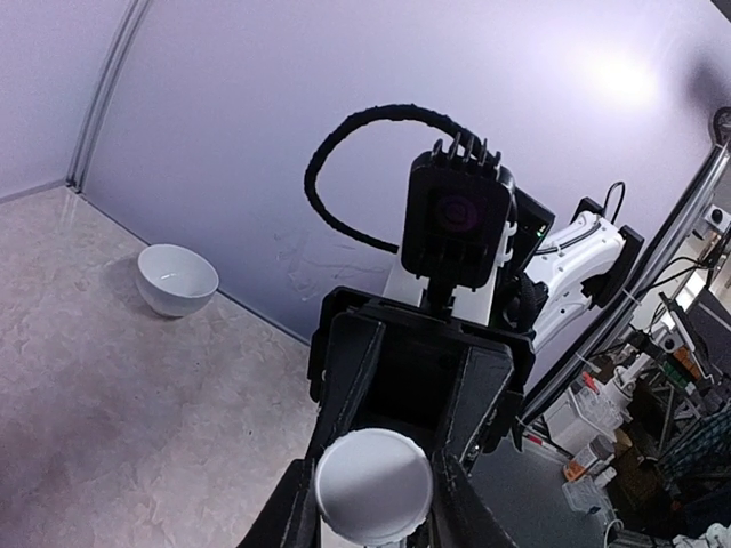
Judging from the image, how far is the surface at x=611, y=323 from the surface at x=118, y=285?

Approximately 80.9 centimeters.

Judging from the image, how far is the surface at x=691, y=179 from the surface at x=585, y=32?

Approximately 32.1 centimeters.

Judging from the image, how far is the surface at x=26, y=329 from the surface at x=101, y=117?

Approximately 47.2 centimeters.

